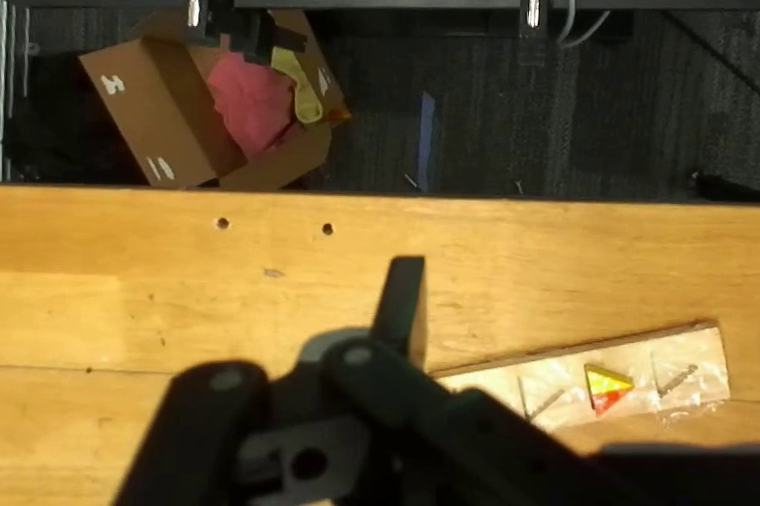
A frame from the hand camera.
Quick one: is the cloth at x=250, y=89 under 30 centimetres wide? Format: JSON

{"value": true}

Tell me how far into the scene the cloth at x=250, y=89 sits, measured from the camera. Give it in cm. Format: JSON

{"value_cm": 135.4}

